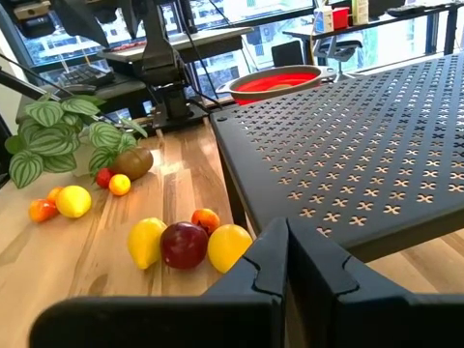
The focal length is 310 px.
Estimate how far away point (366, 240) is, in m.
0.12
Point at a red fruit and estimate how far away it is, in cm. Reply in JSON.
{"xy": [184, 236], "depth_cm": 30.5}
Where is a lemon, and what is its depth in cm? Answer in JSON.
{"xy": [74, 196], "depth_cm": 45.4}
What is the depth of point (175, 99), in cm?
72.5
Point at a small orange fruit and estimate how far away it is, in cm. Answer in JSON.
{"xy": [120, 185], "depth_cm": 49.5}
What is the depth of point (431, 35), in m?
3.59
